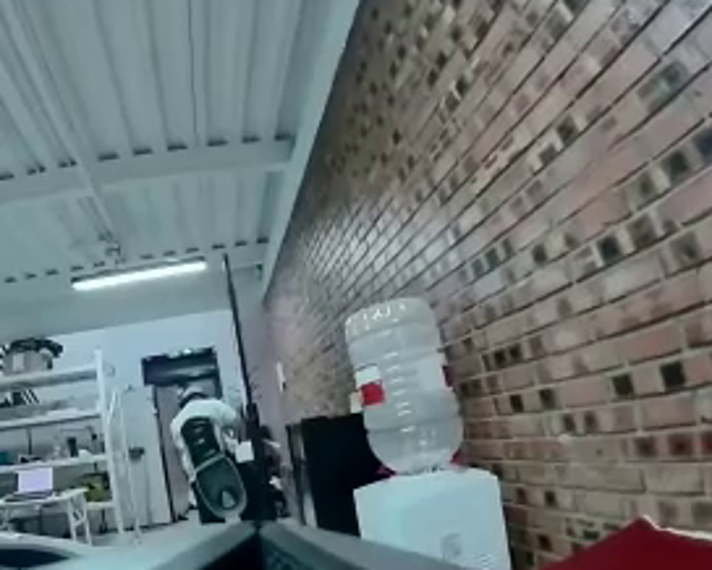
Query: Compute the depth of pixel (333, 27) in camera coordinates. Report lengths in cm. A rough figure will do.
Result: Roughly 163 cm.
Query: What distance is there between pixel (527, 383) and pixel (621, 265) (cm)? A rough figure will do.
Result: Roughly 37 cm.
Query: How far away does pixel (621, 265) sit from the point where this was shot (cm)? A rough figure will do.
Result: Roughly 69 cm.
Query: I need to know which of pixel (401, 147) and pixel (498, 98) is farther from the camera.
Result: Pixel (401, 147).
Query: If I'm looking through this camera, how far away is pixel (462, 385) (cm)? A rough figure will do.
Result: Roughly 117 cm.
